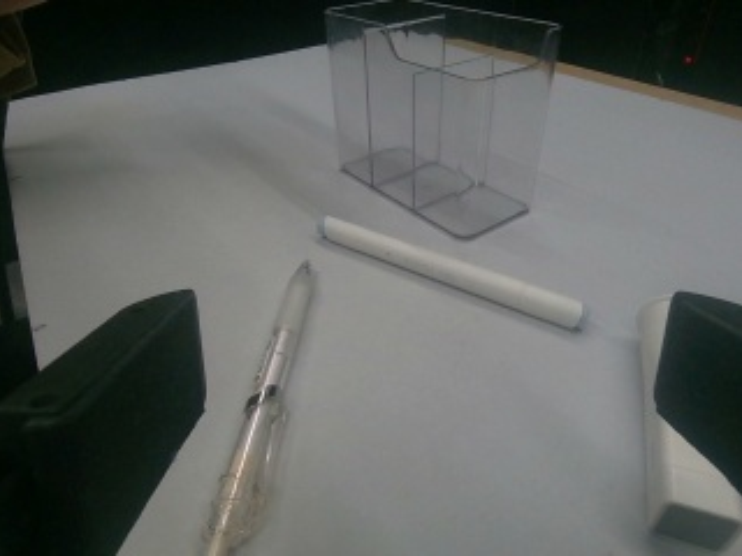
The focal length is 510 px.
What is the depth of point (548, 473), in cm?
16.5
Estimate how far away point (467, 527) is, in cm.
15.2
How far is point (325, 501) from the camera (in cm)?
16.0
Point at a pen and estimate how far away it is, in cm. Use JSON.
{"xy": [237, 503], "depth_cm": 15.6}
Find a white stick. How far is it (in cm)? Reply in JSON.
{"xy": [476, 281], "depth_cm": 23.3}
